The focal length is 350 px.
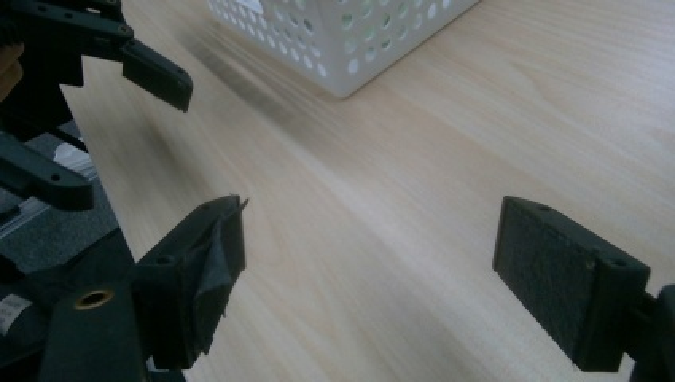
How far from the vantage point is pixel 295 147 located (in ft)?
0.726

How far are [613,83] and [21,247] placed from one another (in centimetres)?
142.1

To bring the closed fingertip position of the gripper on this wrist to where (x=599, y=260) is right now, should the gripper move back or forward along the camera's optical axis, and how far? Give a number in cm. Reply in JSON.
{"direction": "back", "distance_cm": 4.8}

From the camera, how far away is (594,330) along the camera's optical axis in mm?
67

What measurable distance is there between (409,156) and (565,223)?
0.126 meters

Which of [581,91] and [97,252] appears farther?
[97,252]

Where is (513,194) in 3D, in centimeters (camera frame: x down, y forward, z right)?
(0.2, 17.5, 9.0)

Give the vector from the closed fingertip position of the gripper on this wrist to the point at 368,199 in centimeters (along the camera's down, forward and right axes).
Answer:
(-0.2, 7.7, 0.8)

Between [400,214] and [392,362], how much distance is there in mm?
71

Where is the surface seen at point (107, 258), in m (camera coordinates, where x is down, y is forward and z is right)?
(0.064, 0.323, -0.215)

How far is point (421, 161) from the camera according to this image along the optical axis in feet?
0.648

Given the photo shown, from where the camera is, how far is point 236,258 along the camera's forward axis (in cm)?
8.7

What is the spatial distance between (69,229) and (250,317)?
1179 millimetres

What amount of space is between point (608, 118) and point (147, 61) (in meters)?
0.256

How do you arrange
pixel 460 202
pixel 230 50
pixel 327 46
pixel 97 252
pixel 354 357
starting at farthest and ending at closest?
pixel 97 252
pixel 230 50
pixel 327 46
pixel 460 202
pixel 354 357

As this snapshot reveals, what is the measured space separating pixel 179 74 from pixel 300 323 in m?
0.148

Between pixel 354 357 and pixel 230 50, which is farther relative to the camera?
pixel 230 50

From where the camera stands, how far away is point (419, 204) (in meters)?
0.182

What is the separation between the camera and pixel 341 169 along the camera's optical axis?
0.671 ft

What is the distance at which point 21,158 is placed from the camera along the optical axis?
0.132m

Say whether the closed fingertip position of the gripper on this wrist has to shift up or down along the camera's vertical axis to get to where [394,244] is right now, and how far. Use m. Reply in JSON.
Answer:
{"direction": "down", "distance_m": 0.020}

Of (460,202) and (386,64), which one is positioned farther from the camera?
(386,64)

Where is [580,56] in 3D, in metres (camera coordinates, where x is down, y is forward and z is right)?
(-0.086, 0.221, 0.156)

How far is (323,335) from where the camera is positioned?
0.154 m

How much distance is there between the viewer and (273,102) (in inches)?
9.83

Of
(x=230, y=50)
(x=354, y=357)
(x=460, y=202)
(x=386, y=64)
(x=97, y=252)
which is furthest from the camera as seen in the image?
(x=97, y=252)

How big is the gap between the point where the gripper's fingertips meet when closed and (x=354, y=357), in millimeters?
72
